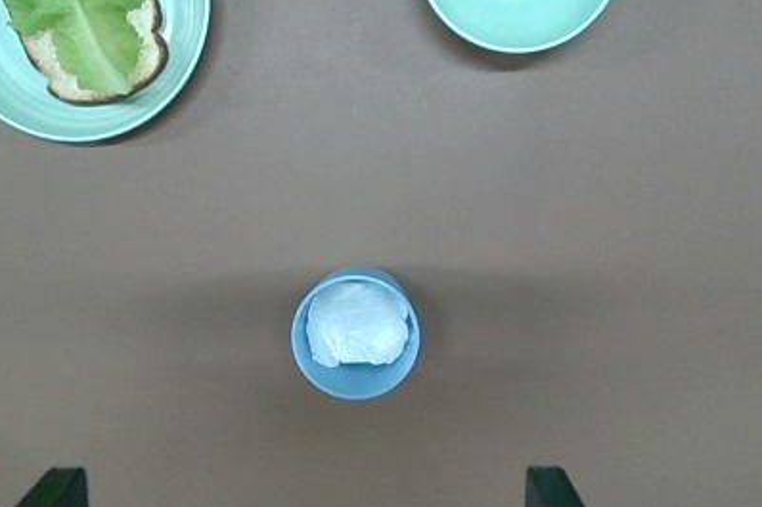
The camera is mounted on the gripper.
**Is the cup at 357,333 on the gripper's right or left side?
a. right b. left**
a

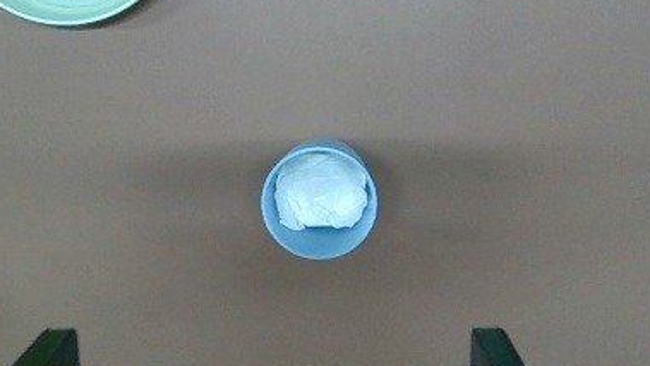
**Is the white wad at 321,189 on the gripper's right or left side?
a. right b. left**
a

